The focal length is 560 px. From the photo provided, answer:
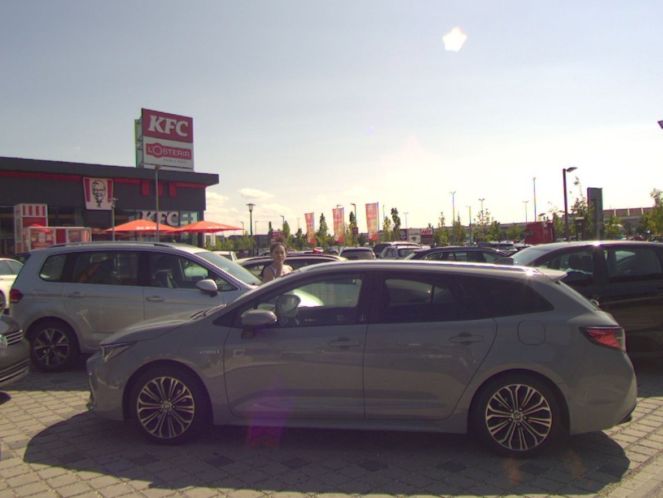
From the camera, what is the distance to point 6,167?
30324mm

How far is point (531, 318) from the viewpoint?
4334 mm

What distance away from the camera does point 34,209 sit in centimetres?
2768

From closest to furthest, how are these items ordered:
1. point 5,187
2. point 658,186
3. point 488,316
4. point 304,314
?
point 488,316
point 304,314
point 5,187
point 658,186

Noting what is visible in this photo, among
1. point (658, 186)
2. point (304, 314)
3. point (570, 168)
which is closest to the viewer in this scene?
point (304, 314)

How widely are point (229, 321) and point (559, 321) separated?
2505mm

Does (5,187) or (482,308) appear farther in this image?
(5,187)

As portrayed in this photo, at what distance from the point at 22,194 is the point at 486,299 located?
1341 inches

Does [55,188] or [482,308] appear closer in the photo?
[482,308]

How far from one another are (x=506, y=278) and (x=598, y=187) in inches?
2016

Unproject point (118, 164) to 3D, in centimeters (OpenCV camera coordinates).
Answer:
(-1352, -510, 3481)

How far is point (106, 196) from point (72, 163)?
333cm

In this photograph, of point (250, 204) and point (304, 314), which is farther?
point (250, 204)

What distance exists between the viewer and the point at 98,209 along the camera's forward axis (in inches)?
1388

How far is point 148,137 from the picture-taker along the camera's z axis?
236ft

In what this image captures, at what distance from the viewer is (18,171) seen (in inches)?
1258

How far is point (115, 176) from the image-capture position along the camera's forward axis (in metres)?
35.3

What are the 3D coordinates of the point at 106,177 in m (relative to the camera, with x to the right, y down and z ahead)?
(-14.69, -4.47, 35.75)

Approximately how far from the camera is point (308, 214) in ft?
250

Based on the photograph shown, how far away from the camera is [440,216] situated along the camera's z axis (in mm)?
54426

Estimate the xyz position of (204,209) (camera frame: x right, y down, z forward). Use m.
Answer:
(-9.41, -2.80, 40.76)

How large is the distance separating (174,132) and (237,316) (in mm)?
75283

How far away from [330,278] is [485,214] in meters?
47.3
